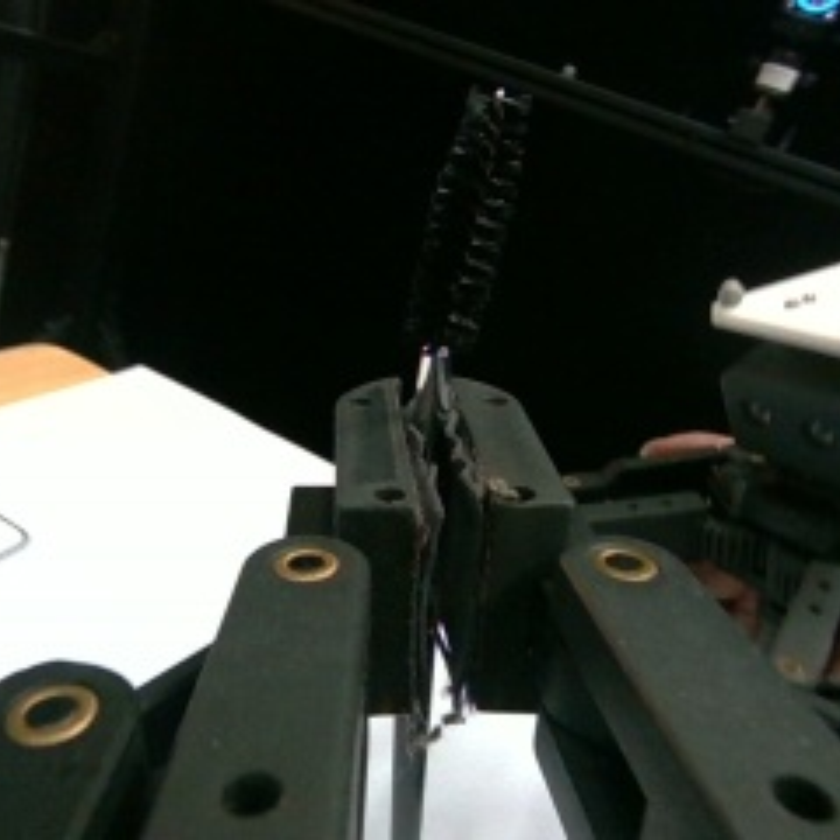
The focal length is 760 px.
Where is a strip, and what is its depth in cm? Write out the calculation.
Pixel: (467, 218)
Opposite edges: (427, 208), (509, 229)
Apparent size = √((509 - 427)² + (229 - 208)²) = 85 px
Actual size ≈ 1.1 cm
Distance = focal length × actual size / apparent size = 760 × 1.1 / 85 = 9.8 cm
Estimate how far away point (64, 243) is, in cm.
142.4
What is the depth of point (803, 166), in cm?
95.3
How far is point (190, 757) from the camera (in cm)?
5.1
